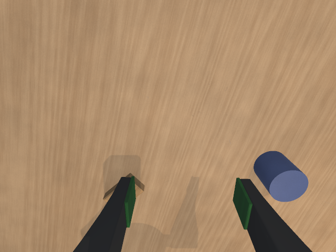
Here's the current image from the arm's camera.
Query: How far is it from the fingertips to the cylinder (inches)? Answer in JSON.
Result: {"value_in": 3.9}
